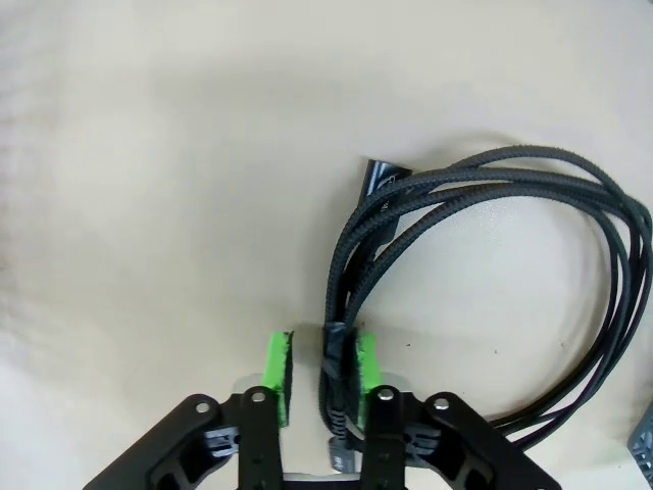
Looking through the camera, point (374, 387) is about eleven centimetres away.
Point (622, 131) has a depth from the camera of fourteen centimetres.
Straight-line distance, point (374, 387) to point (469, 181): eight centimetres.
